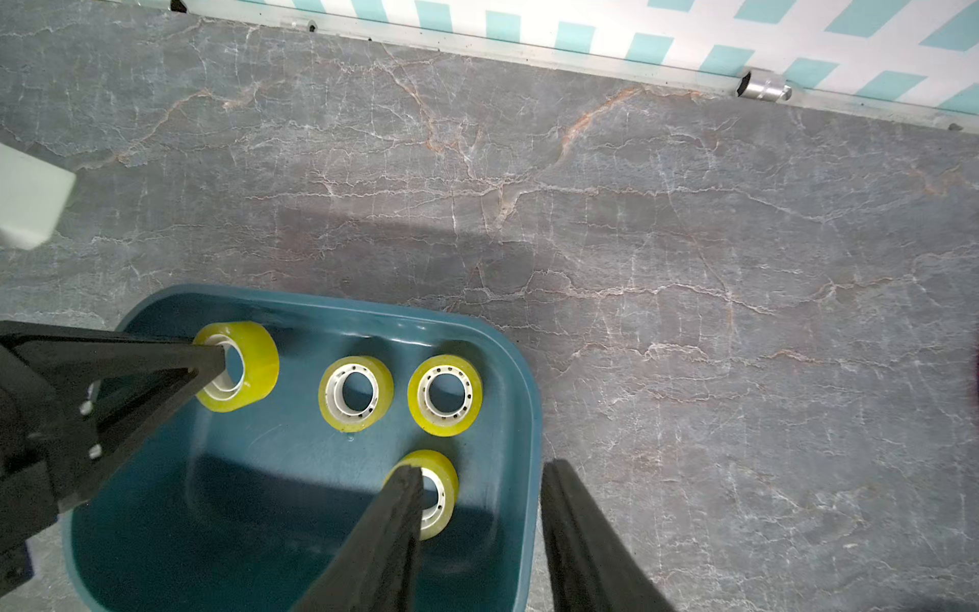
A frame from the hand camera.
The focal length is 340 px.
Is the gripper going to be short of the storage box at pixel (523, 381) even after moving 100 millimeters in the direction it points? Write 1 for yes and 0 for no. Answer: 0
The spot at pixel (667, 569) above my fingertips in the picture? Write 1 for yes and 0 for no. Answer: 0
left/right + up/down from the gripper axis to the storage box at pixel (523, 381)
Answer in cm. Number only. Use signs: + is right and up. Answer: (+2.0, -2.5)
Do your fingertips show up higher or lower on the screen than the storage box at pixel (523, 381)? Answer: lower
